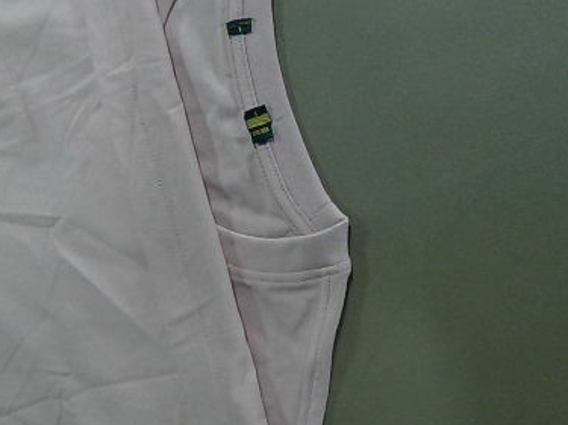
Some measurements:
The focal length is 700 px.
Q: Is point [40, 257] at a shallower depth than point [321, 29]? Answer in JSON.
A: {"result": false}
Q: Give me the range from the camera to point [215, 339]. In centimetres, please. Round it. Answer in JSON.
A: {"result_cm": 34}
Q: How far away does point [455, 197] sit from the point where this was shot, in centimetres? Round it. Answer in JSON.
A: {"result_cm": 30}
